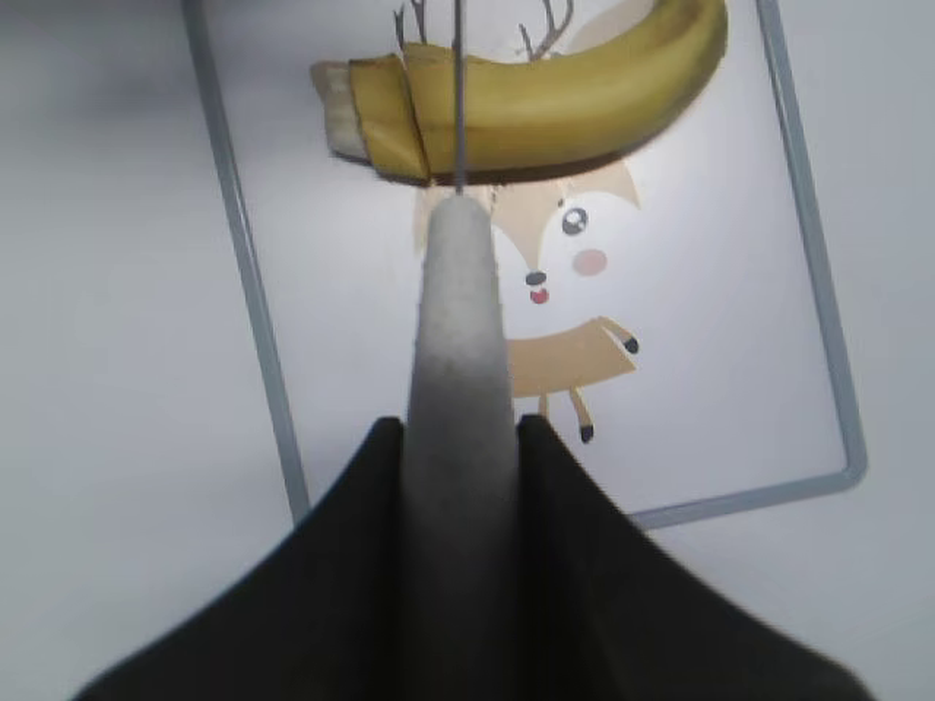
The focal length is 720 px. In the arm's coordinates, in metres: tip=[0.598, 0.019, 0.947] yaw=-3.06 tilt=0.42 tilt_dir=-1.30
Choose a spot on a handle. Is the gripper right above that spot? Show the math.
Handle: pixel (465, 380)
Where the gripper would land: (463, 473)
Gap right in the picture ≈ 0.000 m
Gap up in the picture ≈ 0.016 m
Picture right, in the arm's axes = (cos(yaw), sin(yaw)) = (cos(-3.06), sin(-3.06)) = (-0.997, -0.082)
Picture up, in the arm's axes = (-sin(yaw), cos(yaw)) = (0.082, -0.997)
Move = gap right * picture right + gap up * picture up = 0.000 * (-0.997, -0.082) + 0.016 * (0.082, -0.997) = (0.001, -0.016) m
Target = tip + move = (0.598, 0.019) + (0.001, -0.016) = (0.599, 0.003) m
Length of the move = sqrt(0.001^2 + (-0.016)^2) = 0.016 m
Lined up (within 0.02 m)? 0.016 < 0.02, so yes
